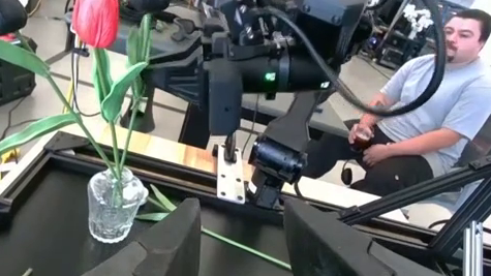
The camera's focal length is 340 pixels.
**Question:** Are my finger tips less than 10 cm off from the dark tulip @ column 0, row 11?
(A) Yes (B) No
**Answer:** (B)

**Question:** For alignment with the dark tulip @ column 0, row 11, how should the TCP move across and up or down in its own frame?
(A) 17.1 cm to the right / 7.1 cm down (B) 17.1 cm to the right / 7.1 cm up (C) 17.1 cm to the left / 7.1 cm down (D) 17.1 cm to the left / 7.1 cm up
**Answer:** (D)

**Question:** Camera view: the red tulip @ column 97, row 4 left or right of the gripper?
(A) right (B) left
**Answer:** (B)

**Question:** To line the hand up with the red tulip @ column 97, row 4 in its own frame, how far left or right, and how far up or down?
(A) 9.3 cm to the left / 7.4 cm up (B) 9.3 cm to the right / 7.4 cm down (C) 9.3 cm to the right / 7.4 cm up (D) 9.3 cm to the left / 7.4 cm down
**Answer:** (A)

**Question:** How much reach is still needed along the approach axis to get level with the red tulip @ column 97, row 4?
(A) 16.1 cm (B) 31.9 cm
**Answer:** (A)

